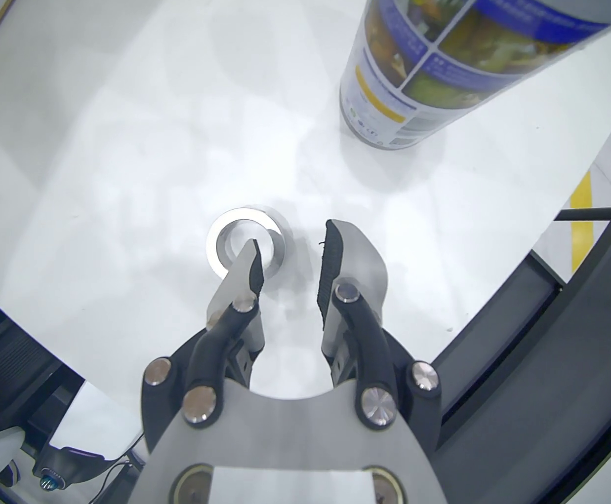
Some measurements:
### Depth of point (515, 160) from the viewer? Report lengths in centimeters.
14.5 centimeters.

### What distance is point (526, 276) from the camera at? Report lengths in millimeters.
700 millimeters.

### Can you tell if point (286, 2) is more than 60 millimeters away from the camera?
Yes.

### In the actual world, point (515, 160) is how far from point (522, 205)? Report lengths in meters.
0.030 meters.

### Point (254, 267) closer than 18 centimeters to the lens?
Yes.

